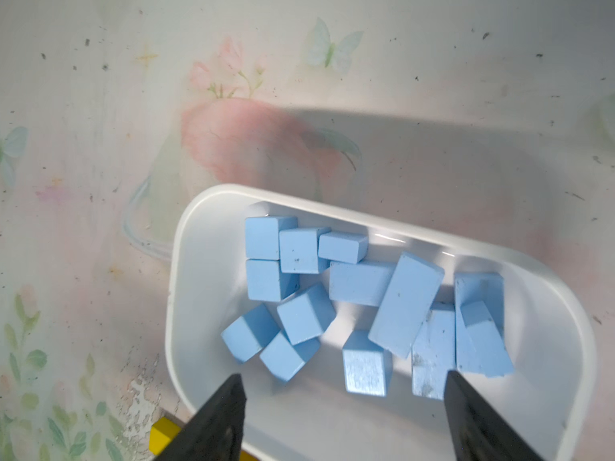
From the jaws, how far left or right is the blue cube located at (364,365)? Right: 1.8 cm
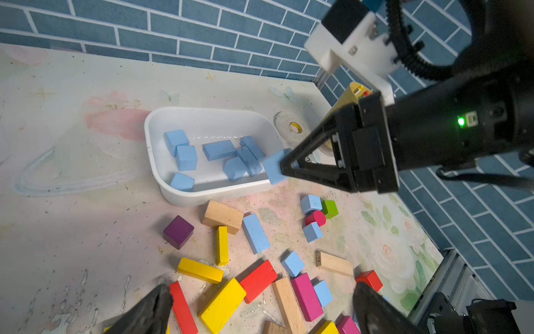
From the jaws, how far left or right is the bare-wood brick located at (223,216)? Left: 6.0 cm
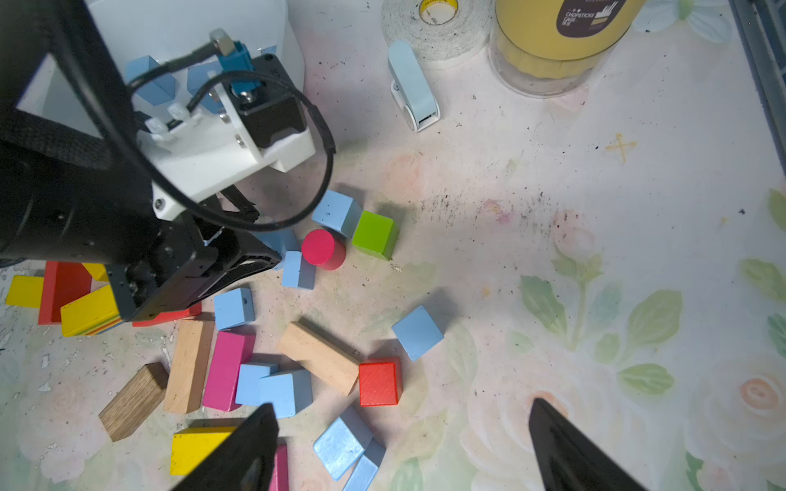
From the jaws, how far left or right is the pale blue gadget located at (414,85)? Right: 1.4 cm
